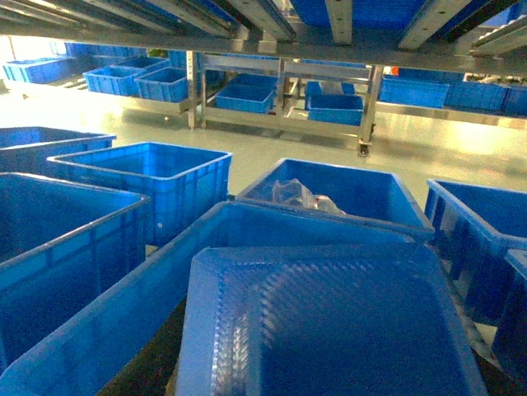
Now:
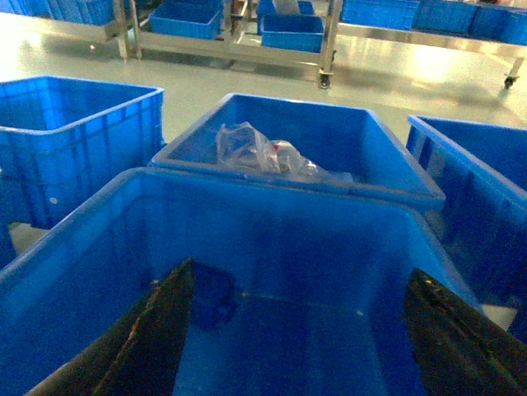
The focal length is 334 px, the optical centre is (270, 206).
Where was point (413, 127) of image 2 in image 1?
[431, 189]
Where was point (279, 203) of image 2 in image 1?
[317, 228]
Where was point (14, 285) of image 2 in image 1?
[177, 248]
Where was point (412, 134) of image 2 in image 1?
[430, 195]
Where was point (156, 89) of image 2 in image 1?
[226, 153]
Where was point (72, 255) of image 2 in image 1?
[196, 243]
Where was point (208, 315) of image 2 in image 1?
hidden
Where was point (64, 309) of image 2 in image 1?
[189, 273]
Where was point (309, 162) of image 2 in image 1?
[342, 212]
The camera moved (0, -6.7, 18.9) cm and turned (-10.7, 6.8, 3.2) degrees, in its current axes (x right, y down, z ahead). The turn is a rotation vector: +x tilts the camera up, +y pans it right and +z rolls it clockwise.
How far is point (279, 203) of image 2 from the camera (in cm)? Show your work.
Match in image 1: (317, 228)
Lens distortion: small
Corrected for the turn = (317, 228) rotated by (10.7, -6.8, -3.2) degrees = (277, 164)
Parallax in y = 164 − 203 = -39 px
Pixels from centre = 164 − 206 = -42 px
Depth = (focal length × move down − pixels from centre × move ahead) ÷ parallax = (334 × (-6.7) − (-42) × 18.9) ÷ (-39) = (-2237.8 − (-793.8)) ÷ (-39) = -1444 ÷ (-39) = 37.0 cm
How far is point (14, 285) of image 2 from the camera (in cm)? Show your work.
Match in image 1: (177, 248)
Lens distortion: small
Corrected for the turn = (177, 248) rotated by (10.7, -6.8, -3.2) degrees = (134, 192)
Parallax in x = 134 − 14 = 120 px
Pixels from centre = 134 − 270 = -136 px
Depth = (focal length × move right − pixels from centre × move ahead) ÷ parallax = (334 × 0 − (-136) × 18.9) ÷ 120 = (0 − (-2570.4)) ÷ 120 = 2570.4 ÷ 120 = 21.4 cm
